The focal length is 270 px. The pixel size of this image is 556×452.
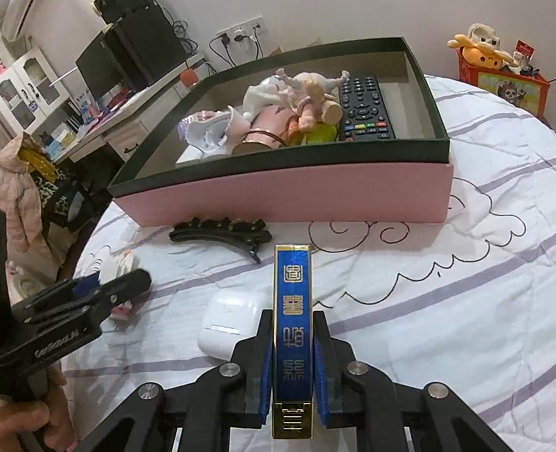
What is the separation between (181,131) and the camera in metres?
0.274

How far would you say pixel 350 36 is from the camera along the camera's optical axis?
2.786 feet

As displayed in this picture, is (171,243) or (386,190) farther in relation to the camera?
(171,243)

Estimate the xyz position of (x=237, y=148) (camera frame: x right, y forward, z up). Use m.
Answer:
(-0.030, 0.187, 0.056)

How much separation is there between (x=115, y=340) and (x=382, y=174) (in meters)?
0.224

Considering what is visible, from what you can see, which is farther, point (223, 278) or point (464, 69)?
point (464, 69)

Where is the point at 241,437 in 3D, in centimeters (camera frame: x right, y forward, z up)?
(-2.0, 10.2, -10.5)

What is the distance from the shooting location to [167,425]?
5.6 centimetres

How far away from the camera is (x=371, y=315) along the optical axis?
0.402 ft

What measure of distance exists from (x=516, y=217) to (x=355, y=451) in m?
0.163

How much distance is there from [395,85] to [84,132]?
69.43 inches

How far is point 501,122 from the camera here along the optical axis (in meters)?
0.167

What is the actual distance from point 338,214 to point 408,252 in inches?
1.94

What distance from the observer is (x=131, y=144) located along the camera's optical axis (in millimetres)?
986

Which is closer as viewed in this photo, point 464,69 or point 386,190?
point 386,190

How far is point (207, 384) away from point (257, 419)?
0.059ft

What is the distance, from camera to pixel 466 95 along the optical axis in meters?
0.209

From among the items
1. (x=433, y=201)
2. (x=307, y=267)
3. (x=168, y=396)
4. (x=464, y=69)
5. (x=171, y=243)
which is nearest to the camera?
(x=168, y=396)

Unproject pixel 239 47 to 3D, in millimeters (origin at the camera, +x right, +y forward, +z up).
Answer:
(-183, 1025, 830)

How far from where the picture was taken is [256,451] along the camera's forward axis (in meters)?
0.095

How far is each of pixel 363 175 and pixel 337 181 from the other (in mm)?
15

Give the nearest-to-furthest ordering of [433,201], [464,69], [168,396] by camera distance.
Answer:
[168,396] → [433,201] → [464,69]

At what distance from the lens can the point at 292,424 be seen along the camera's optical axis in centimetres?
8.0
